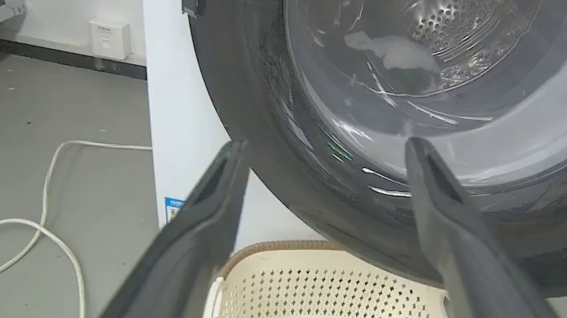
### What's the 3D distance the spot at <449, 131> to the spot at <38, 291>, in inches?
approx 25.2 inches

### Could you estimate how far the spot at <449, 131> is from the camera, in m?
The spot at <449, 131> sits about 0.461 meters away.

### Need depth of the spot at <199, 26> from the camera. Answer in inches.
Roughly 15.9 inches from the viewpoint.

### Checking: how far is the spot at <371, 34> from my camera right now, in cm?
That's 44.0 centimeters.

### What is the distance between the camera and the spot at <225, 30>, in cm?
40.3 centimeters or so.

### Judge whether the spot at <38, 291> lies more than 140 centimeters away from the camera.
No.

